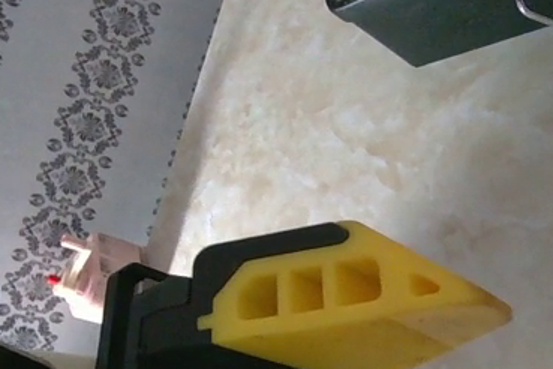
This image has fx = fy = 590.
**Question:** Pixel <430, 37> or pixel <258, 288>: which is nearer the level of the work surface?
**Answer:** It's pixel <430, 37>.

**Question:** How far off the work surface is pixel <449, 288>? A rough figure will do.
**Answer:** It's 20 centimeters up.

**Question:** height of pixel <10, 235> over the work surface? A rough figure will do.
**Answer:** Its height is 11 centimeters.

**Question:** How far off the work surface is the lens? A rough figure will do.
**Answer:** It's 30 centimeters up.

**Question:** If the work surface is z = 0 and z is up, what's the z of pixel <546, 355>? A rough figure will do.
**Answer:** It's 0 centimeters up.

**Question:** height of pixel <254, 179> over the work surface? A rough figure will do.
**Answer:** Its height is 0 centimeters.

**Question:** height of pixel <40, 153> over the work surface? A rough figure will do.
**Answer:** It's 11 centimeters up.

